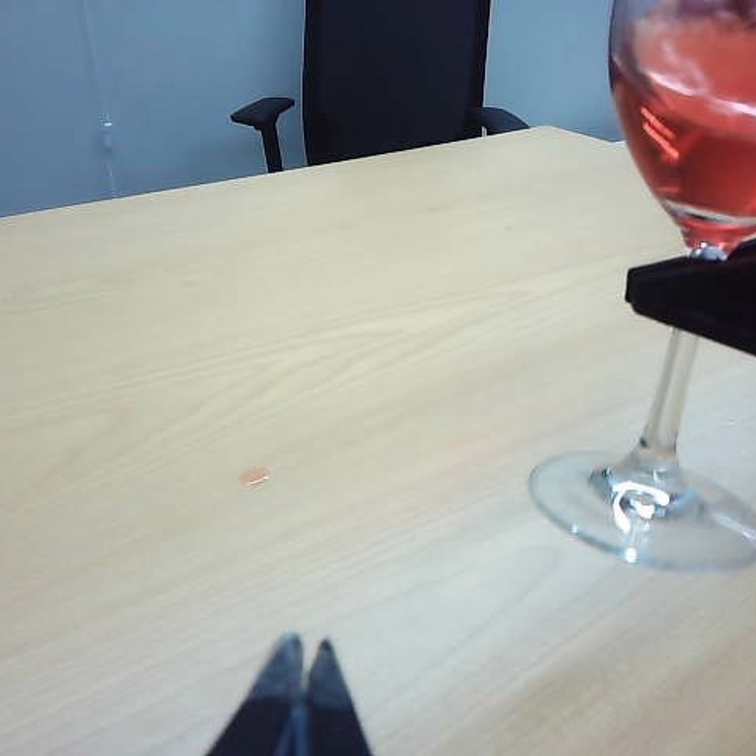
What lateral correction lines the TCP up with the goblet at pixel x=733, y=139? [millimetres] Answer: right by 91 mm
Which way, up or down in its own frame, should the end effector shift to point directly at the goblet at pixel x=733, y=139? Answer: up
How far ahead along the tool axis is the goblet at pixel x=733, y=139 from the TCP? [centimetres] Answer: 11.1 cm
